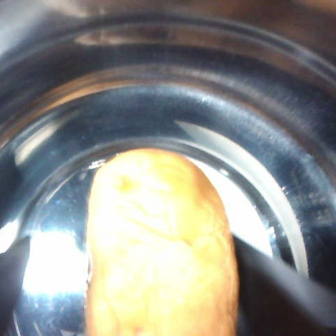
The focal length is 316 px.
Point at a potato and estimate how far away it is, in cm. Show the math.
Position in the image: (159, 245)
Edge pixels: (86, 242), (232, 242)
Size in pixels = 232 − 86 = 146 px
Physical size ≈ 4.7 cm
Distance from the camera = focal length × physical size ÷ size in pixels = 316 × 4.7 ÷ 146 = 10.2 cm
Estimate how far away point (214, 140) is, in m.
0.148
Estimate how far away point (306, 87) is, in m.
0.110
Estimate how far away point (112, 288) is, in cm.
9.1
